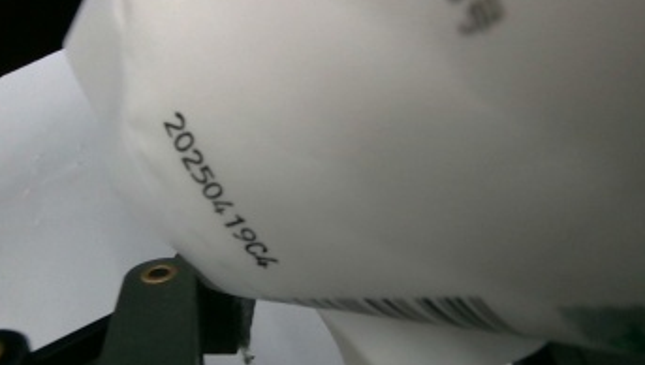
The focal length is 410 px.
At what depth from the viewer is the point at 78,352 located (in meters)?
0.07

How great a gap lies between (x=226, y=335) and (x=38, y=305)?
0.12 metres

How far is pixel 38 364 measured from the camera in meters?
0.07

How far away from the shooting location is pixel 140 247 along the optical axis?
0.17 meters

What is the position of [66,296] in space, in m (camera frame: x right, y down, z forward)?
(-0.100, 0.045, 0.156)

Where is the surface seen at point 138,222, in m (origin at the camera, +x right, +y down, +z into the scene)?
(-0.081, 0.018, 0.176)

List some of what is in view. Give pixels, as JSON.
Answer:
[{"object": "pouch", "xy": [399, 126]}]

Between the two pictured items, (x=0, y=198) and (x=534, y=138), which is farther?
(x=0, y=198)

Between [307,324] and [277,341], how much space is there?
11 mm

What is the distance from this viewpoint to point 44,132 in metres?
0.23

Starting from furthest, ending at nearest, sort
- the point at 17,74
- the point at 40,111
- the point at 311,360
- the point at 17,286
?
the point at 17,74 → the point at 40,111 → the point at 17,286 → the point at 311,360

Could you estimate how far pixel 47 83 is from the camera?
0.28 meters

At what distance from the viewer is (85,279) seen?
0.16m

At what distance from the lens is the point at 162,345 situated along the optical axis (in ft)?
0.20

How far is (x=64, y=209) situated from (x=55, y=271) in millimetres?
36

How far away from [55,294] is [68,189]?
0.06m

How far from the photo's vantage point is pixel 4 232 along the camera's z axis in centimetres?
18.5

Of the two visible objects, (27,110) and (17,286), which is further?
(27,110)
